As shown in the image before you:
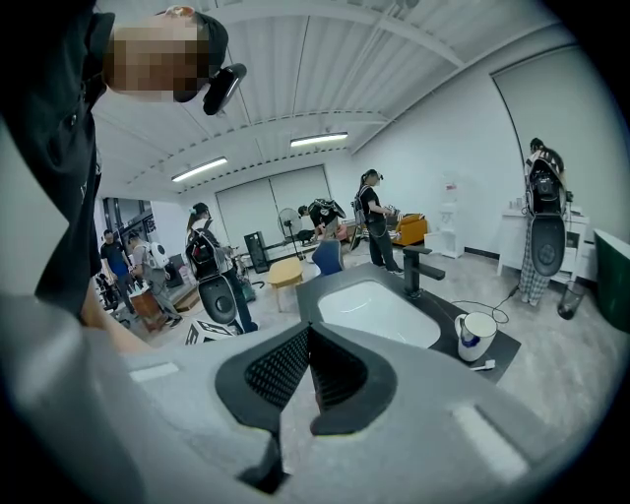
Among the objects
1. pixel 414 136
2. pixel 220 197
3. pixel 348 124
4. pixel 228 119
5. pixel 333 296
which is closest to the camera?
pixel 333 296

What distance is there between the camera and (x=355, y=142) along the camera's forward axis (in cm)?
364.1

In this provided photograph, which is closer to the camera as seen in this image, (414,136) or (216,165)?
(414,136)

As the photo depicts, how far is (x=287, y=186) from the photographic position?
4157mm

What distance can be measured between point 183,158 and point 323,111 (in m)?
2.647

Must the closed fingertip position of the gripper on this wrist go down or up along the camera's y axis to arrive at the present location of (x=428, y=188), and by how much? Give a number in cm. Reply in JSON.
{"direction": "up", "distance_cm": 118.8}

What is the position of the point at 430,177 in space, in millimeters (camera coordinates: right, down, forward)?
(2199, -1305, 2157)

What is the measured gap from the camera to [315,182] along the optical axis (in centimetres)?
427.0

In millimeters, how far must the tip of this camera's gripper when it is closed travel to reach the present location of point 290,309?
1937

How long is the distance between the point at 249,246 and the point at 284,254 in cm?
108.1

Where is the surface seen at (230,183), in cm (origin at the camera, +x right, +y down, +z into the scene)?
(-231.4, -187.3, 380.1)

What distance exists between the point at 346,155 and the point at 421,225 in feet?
10.364

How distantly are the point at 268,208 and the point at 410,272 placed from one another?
14.079ft

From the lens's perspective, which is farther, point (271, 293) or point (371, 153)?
point (371, 153)

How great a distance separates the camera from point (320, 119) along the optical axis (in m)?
2.192

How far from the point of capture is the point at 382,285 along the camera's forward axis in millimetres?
617

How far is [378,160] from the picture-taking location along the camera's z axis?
3.300m

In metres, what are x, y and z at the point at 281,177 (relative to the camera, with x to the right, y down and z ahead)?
(-0.876, -2.063, 4.057)

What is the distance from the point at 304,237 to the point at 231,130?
10.514 feet

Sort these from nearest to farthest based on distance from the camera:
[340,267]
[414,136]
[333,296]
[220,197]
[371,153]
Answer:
[333,296] → [340,267] → [414,136] → [371,153] → [220,197]

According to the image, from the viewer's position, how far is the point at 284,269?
2166mm

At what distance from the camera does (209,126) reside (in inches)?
63.60

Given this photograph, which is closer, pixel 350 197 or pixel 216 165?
pixel 216 165

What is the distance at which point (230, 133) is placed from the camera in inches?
78.44

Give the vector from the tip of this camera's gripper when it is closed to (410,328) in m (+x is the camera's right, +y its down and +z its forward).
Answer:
(0.306, 0.187, 0.260)

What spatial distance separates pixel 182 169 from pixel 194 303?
2912mm

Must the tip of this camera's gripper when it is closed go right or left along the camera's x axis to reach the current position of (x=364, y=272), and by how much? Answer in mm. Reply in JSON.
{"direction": "right", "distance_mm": 299}
